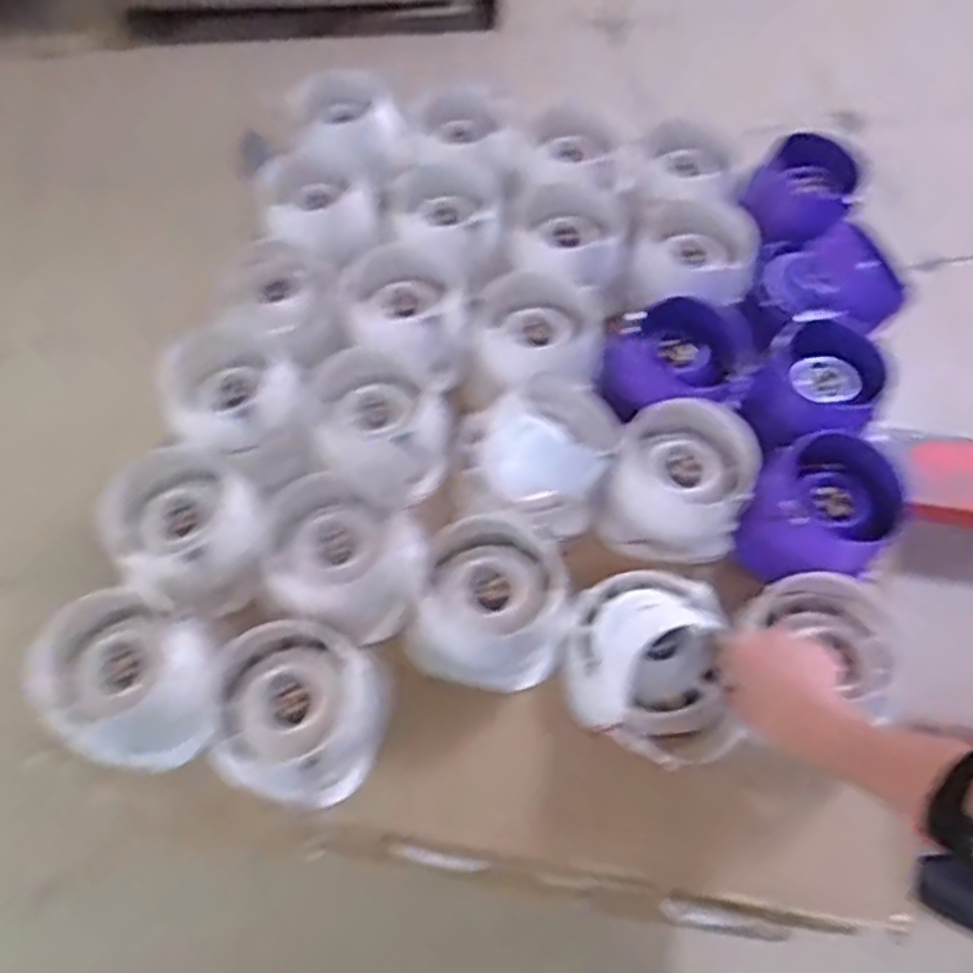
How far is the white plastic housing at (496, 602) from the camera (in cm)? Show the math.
Endpoints: (492, 512), (492, 691)
True size: about 16.1 cm
Size in pixels = 691 - 512 = 179 px
Focal length: about 810 px
Depth = focal length * true size / size in pixels = 810 * 16.1 / 179 = 72.9 cm
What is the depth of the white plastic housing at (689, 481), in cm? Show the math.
Endpoints: (707, 400), (656, 561)
True size: about 16.1 cm
Size in pixels = sqrt((707 - 656)^2 + (561 - 400)^2) = 169 px
Depth = focal length * true size / size in pixels = 810 * 16.1 / 169 = 77.2 cm
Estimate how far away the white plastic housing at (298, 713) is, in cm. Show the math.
Endpoints: (298, 620), (298, 806)
True size: about 15.4 cm
Size in pixels = 806 - 620 = 186 px
Depth = focal length * true size / size in pixels = 810 * 15.4 / 186 = 67.1 cm
